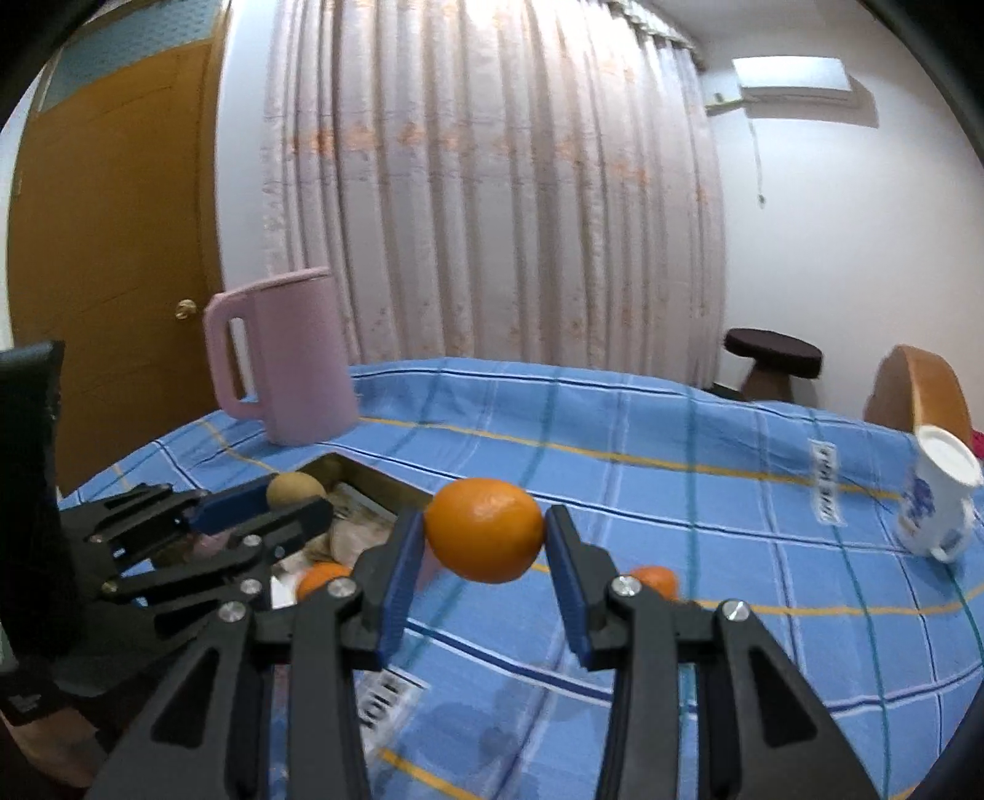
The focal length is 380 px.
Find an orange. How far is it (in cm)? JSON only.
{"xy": [483, 526], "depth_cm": 10.9}
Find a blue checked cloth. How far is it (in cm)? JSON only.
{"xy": [692, 482], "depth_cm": 31.1}
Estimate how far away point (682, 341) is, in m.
1.935
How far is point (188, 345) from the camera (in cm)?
84.7
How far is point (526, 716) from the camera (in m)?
0.147
